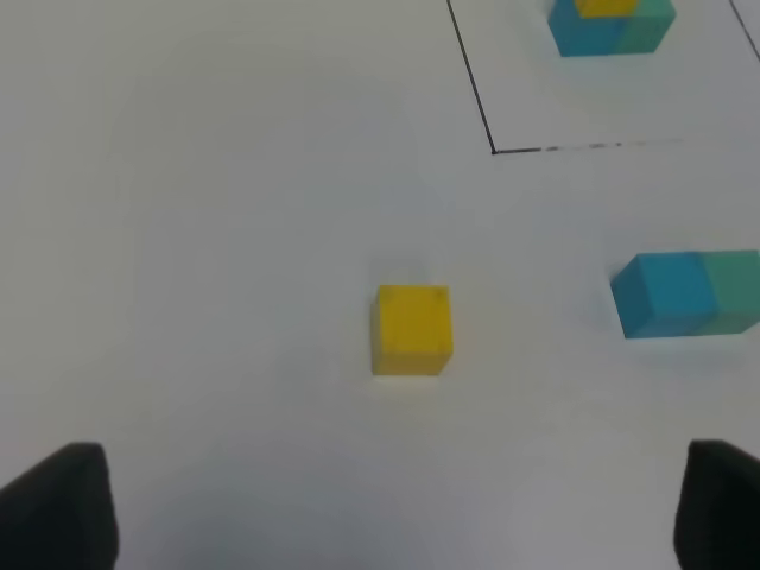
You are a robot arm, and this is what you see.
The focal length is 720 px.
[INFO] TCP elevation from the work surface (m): 0.27
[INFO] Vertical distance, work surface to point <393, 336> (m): 0.04
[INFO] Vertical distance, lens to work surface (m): 0.40
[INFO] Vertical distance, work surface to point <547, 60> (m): 0.00
